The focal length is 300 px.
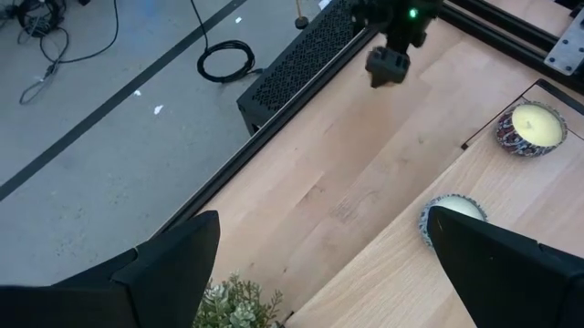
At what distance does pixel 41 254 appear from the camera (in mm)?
1328

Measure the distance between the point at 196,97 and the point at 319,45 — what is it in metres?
0.888

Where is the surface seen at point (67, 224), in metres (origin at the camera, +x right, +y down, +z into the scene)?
(-1.069, 0.271, 1.375)

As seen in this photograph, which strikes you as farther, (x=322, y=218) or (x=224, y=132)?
(x=224, y=132)

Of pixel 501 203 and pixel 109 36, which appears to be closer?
pixel 501 203

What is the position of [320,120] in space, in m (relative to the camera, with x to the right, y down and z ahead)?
(0.048, -0.085, 0.539)

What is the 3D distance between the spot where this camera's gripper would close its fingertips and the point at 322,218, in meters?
0.374

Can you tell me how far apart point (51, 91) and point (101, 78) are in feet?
0.950

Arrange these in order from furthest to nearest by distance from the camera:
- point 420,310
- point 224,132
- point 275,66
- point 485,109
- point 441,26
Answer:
1. point 224,132
2. point 275,66
3. point 441,26
4. point 485,109
5. point 420,310

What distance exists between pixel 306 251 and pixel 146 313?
40.9 centimetres

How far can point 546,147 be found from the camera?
31.1 centimetres

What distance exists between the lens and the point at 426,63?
57.6cm

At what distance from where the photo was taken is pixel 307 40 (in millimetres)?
964

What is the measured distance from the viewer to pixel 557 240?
31.0cm

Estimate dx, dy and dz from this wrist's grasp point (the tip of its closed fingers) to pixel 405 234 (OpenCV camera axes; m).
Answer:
(0.111, 0.054, 0.209)

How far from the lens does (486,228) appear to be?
8.3cm

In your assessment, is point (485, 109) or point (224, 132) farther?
point (224, 132)

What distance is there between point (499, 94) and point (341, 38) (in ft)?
1.798

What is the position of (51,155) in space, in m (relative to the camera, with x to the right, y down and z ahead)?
(-1.258, -0.061, 1.514)

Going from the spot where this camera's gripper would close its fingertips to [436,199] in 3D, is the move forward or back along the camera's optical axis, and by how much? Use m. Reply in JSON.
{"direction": "forward", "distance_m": 0.192}

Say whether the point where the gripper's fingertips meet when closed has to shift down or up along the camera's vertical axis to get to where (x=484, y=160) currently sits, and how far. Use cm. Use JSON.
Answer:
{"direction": "up", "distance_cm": 2.7}

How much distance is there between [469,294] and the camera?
0.280 ft

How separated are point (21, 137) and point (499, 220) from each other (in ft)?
6.904

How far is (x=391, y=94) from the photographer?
0.555 m

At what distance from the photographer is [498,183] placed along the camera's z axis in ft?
1.097

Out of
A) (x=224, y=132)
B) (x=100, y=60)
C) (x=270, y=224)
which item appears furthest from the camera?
(x=100, y=60)

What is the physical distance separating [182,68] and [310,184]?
1.474 metres
